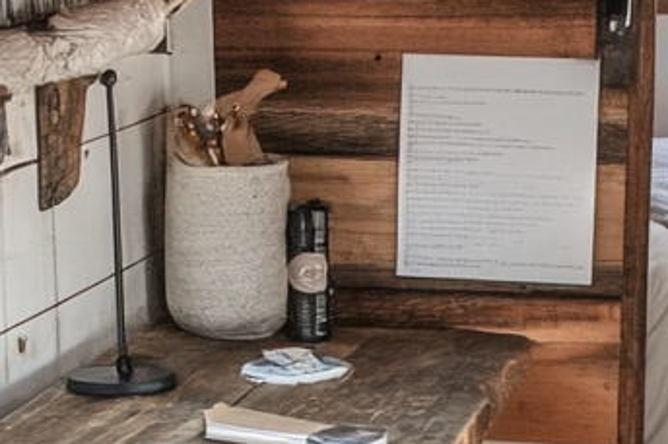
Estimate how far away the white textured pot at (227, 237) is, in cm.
321.9
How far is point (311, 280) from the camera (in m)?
3.30
